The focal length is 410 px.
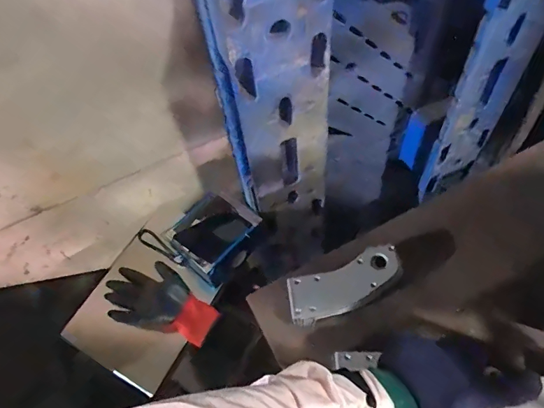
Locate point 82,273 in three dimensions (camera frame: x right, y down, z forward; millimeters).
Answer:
(-434, 159, 945)

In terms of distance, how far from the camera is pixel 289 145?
674 millimetres

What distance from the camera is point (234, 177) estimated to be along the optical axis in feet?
3.096

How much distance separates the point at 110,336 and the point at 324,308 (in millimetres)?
392

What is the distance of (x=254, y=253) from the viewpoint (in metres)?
0.829

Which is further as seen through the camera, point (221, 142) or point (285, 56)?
point (221, 142)

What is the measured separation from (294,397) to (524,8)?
0.670 m

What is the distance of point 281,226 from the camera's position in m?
0.831

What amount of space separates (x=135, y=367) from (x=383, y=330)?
0.430 metres

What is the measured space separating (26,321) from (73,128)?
1.560 ft

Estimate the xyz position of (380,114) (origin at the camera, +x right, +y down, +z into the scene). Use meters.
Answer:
(0.245, -0.201, 0.909)

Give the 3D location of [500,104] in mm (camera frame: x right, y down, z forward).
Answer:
(475, -207, 835)

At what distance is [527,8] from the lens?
637 mm

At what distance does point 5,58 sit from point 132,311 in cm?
46.2

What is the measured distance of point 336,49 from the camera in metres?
0.692

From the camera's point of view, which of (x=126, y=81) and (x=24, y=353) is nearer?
(x=126, y=81)

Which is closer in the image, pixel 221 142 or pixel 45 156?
pixel 45 156

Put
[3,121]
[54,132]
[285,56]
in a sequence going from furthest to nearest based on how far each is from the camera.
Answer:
[54,132]
[3,121]
[285,56]

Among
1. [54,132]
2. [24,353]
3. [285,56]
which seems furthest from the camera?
[24,353]

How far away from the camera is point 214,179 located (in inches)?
36.59

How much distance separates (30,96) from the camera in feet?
2.012

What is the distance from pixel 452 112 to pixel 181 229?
1.896 feet

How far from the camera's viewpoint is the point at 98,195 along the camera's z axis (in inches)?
31.33
